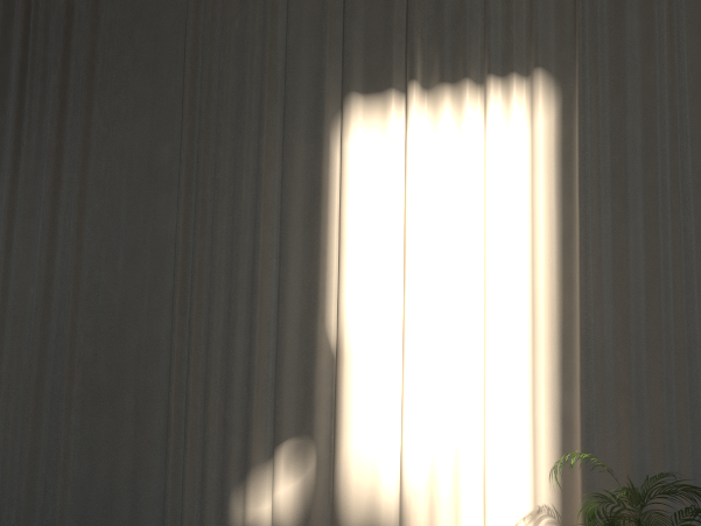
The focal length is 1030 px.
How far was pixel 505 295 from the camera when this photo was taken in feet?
25.7

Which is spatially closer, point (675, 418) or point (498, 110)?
point (675, 418)

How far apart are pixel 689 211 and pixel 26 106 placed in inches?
247

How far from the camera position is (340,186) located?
8.69m

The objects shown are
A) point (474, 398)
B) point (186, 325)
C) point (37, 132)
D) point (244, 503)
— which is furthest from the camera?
point (37, 132)

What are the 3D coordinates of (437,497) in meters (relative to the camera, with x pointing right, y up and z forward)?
(0.67, -1.79, 7.68)

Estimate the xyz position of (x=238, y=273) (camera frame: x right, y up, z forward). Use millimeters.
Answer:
(-949, -97, 8800)

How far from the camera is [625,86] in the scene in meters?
7.80

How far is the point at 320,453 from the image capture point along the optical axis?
817cm

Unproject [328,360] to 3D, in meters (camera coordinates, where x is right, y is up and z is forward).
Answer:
(-0.18, -0.80, 8.37)

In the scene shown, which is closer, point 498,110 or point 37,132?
point 498,110

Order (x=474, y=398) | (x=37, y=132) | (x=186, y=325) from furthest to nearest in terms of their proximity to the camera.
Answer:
1. (x=37, y=132)
2. (x=186, y=325)
3. (x=474, y=398)

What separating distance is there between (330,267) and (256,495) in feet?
6.47

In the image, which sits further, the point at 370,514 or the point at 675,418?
the point at 370,514

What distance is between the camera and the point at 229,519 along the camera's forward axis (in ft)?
27.4

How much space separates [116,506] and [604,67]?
5438 mm

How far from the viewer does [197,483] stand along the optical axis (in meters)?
8.60

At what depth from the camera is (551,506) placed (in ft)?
24.1

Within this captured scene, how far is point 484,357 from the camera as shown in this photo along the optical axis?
7.80 m

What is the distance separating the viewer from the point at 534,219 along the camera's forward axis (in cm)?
784

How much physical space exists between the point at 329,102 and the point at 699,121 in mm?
3019

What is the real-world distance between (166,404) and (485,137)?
11.6 feet

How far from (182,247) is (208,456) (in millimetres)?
1841
